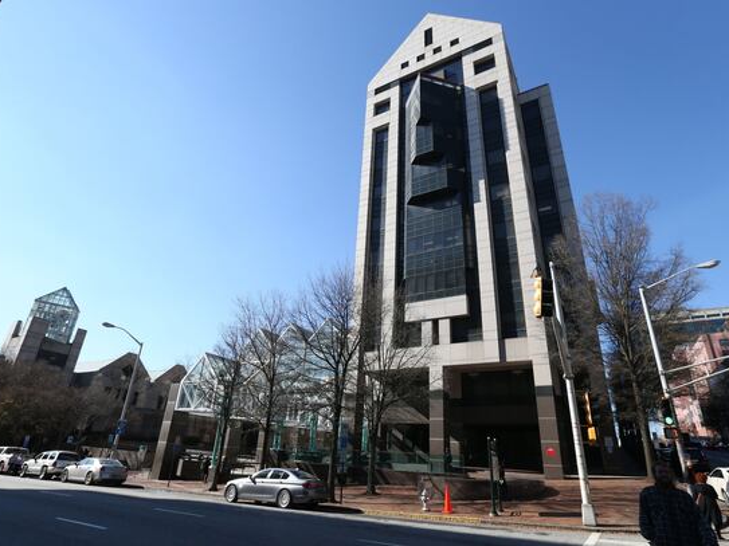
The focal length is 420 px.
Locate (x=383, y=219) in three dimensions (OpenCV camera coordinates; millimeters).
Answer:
(2112, -6001, 47297)

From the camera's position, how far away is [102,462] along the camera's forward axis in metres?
24.0

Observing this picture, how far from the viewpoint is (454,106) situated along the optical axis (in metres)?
47.4

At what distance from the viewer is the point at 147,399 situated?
230 ft

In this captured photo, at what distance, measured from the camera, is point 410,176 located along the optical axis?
45974 millimetres

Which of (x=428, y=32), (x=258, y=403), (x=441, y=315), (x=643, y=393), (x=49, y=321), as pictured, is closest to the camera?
(x=643, y=393)

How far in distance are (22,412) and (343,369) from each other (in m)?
41.0

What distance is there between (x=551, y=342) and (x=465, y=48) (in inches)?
1491

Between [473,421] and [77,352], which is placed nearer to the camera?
[473,421]

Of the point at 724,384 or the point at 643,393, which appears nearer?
the point at 643,393

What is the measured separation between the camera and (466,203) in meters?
42.4

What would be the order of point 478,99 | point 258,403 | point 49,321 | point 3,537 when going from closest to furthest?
point 3,537 < point 258,403 < point 478,99 < point 49,321

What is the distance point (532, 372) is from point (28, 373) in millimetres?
56007

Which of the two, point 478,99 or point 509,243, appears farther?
point 478,99

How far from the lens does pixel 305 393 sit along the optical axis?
25.3m

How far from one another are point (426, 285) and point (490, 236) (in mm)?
7322

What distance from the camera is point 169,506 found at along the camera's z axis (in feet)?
48.7

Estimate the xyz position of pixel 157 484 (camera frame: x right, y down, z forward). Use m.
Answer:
(-12.79, 13.12, 26.16)

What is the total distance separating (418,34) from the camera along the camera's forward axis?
5623 centimetres

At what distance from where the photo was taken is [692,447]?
1421 inches

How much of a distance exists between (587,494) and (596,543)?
12.2ft

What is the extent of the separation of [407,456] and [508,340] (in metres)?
13.1

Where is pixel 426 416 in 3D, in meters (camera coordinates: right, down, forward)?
(5.50, 12.75, 37.70)
